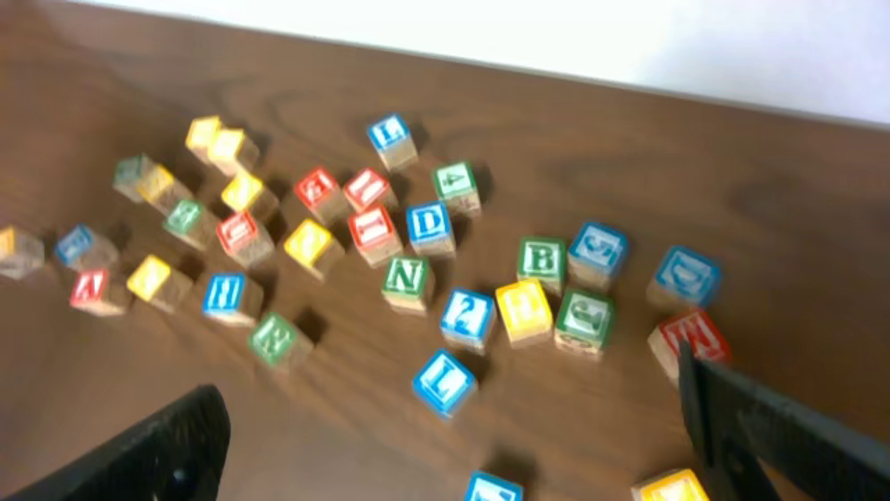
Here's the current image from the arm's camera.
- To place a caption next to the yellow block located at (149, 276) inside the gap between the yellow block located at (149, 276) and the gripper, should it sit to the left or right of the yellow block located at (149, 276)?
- Right.
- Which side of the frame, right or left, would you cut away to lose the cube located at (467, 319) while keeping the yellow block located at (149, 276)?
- Right.
